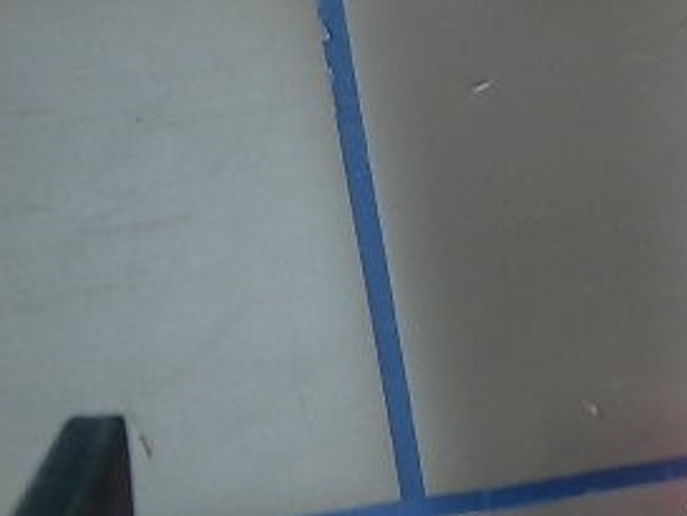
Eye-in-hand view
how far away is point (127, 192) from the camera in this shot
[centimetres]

44.7 centimetres.

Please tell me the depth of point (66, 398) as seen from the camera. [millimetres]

471 millimetres.

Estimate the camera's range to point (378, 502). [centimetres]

47.8 centimetres.

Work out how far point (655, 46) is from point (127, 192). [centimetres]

20.4 centimetres.

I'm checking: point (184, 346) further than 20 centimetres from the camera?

Yes.

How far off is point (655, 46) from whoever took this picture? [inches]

16.6 inches.

